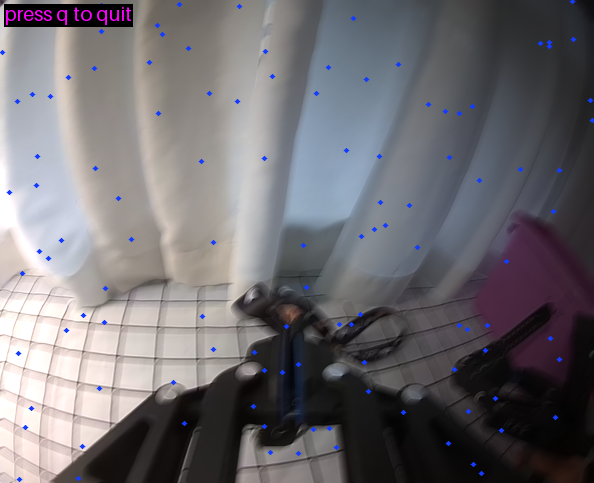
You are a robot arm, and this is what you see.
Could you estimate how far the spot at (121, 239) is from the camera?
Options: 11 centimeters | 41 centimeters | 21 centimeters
21 centimeters
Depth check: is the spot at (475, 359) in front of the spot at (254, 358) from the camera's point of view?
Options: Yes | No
No
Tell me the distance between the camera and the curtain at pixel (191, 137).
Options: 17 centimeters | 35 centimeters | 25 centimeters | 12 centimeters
17 centimeters
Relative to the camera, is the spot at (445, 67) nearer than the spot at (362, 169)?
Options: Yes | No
Yes
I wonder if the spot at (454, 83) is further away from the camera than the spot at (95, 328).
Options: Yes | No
No
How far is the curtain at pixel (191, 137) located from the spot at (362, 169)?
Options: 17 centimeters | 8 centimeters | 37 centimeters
17 centimeters
